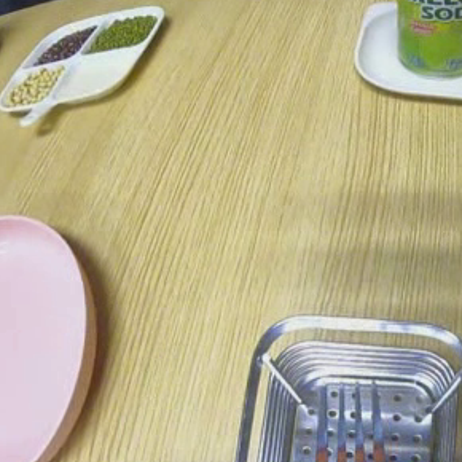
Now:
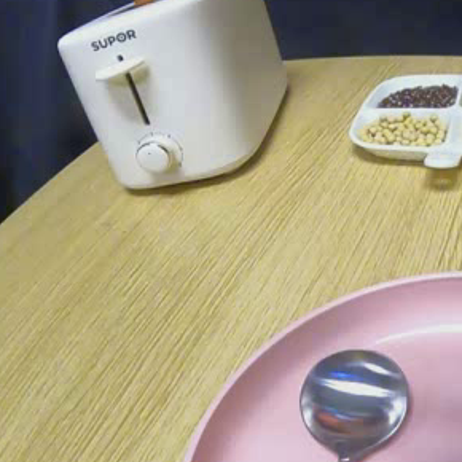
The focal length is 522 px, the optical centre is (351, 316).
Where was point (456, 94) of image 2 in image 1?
[89, 38]
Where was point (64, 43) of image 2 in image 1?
out of view
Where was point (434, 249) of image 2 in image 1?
[17, 189]
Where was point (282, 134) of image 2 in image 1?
out of view
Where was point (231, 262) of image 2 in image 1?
out of view
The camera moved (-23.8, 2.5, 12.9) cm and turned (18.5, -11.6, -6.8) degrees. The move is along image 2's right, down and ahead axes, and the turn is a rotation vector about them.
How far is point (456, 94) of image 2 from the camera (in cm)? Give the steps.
Match in image 1: (89, 38)
Lens distortion: too large to triangulate
Depth: about 42.6 cm
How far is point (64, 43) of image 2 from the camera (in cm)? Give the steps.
Match in image 1: out of view, so can't triangulate
Depth: about 28.9 cm
